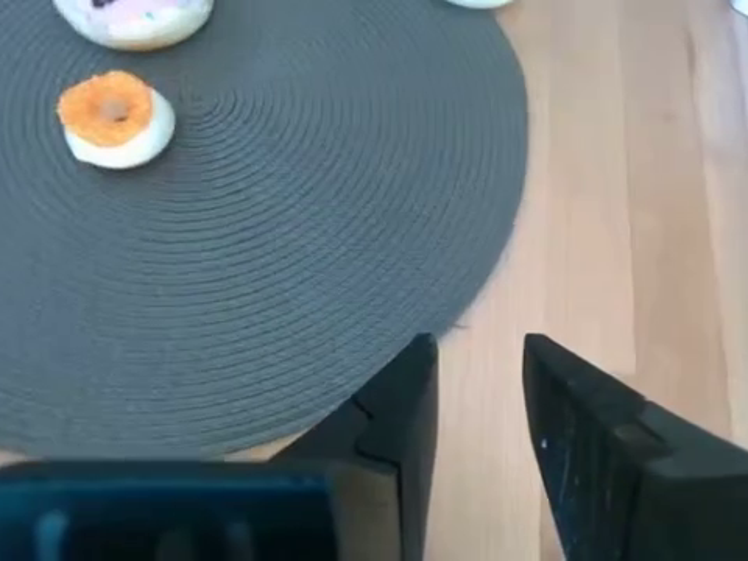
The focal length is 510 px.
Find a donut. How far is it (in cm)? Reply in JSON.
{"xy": [114, 111], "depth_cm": 24.1}
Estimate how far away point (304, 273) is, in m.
0.25
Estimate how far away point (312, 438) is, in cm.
6.6
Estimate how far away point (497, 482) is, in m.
0.23
